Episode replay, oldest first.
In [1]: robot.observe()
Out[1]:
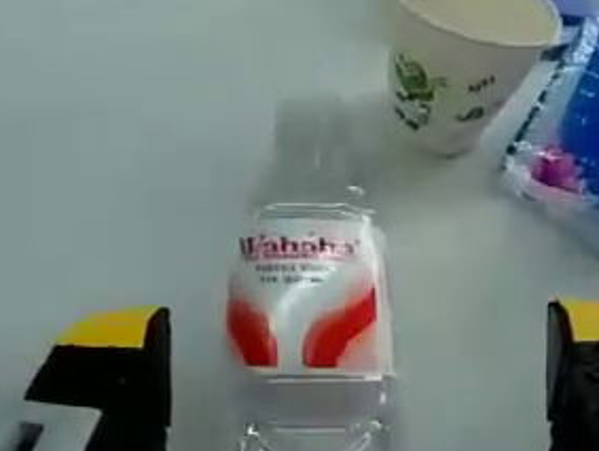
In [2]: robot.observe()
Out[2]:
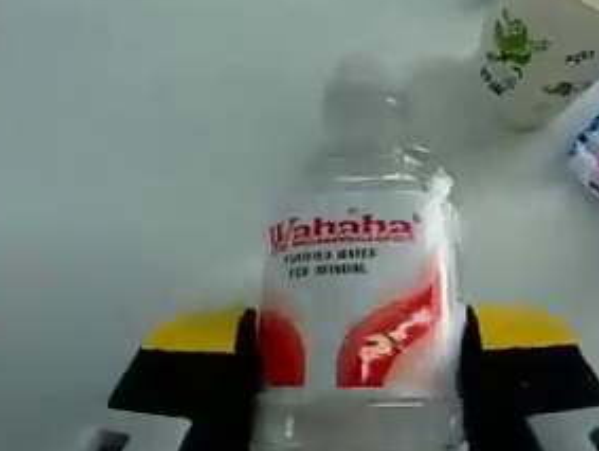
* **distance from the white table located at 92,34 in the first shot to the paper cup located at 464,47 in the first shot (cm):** 24.2
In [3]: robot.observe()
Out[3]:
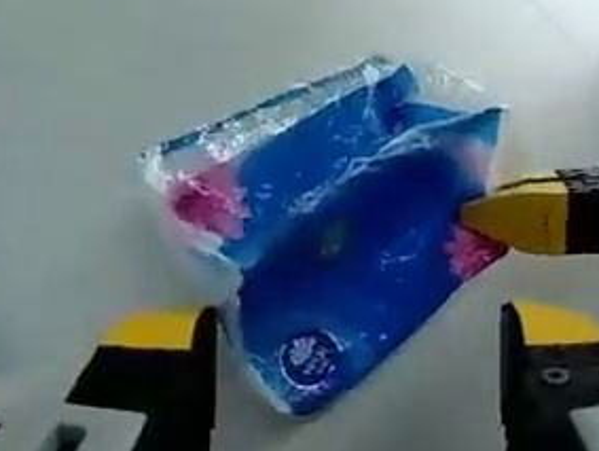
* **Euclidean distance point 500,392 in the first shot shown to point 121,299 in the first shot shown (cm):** 16.2
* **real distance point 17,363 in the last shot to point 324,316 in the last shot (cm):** 11.4
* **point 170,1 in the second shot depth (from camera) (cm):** 21.2
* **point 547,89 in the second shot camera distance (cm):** 16.5
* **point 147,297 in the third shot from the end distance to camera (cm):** 18.6
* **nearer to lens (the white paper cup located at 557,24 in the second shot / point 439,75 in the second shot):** white paper cup located at 557,24 in the second shot
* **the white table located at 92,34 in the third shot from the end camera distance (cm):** 26.0
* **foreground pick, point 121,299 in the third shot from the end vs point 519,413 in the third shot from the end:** point 519,413 in the third shot from the end
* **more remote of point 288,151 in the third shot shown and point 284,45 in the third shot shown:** point 284,45 in the third shot shown
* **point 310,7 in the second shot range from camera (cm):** 21.7
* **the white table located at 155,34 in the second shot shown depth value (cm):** 20.1
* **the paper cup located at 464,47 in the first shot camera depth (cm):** 14.4
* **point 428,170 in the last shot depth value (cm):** 16.8
